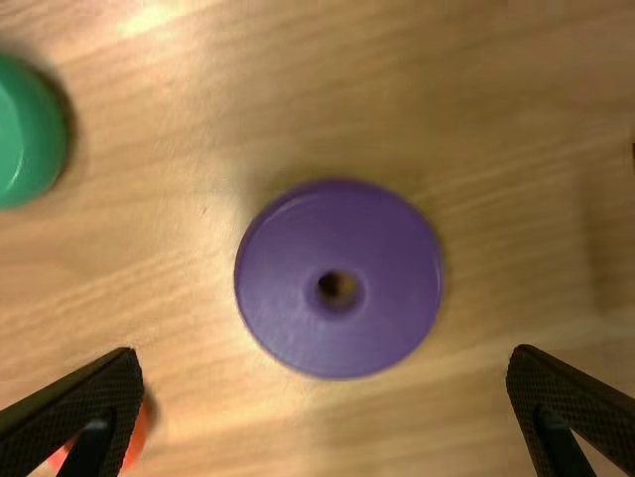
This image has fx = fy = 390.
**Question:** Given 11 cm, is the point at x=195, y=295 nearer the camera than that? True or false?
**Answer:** false

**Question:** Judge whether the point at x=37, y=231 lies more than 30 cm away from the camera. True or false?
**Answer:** false

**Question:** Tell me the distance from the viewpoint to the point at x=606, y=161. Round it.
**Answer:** 14 cm

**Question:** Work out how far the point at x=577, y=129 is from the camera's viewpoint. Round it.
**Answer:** 14 cm

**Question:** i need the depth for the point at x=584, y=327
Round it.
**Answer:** 16 cm

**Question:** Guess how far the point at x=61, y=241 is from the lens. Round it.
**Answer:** 16 cm

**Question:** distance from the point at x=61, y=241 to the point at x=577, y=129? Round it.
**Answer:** 20 cm

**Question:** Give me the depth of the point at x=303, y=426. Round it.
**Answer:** 18 cm

